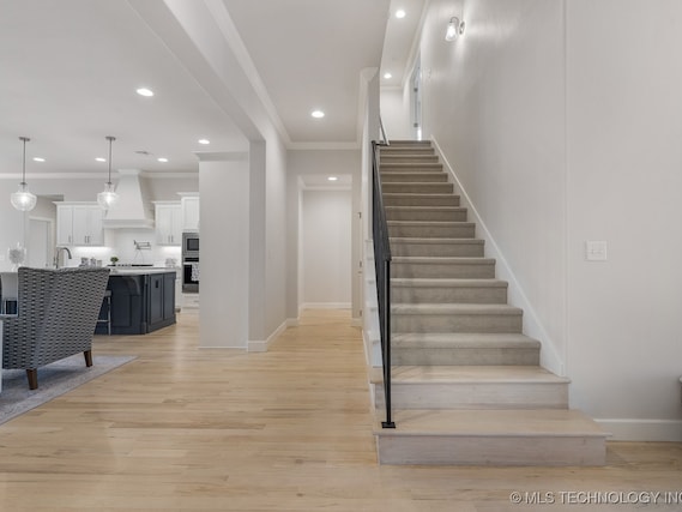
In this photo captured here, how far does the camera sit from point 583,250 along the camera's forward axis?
2.33 meters

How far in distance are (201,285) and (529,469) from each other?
405 cm

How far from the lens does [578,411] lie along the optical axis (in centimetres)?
228

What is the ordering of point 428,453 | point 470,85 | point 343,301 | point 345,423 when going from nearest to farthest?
point 428,453
point 345,423
point 470,85
point 343,301

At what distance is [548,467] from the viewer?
6.68 feet

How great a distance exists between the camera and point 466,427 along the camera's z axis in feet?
6.93

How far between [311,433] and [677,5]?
333 cm

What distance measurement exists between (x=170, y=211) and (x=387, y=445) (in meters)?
7.56

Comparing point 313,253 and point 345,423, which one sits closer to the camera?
point 345,423

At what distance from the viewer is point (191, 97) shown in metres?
4.53

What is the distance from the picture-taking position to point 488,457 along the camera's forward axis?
6.77ft

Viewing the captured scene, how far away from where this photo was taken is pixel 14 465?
6.92ft

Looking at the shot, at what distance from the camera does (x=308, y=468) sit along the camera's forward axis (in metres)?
2.06

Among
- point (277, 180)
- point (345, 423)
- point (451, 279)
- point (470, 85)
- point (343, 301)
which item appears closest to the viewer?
point (345, 423)

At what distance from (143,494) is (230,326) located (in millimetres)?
3109

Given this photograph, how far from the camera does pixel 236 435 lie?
2.44 metres

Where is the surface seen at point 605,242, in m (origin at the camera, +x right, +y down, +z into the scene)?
(1.57, -0.08, 2.30)

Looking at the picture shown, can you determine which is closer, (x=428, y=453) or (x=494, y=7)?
(x=428, y=453)

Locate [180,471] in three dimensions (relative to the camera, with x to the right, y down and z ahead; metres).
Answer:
(-0.83, 1.12, 2.04)

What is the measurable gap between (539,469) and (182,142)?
6340 millimetres

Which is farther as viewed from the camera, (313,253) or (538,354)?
(313,253)

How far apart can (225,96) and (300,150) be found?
9.97 ft

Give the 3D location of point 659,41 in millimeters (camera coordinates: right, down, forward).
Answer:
(1851, -1246, 2257)
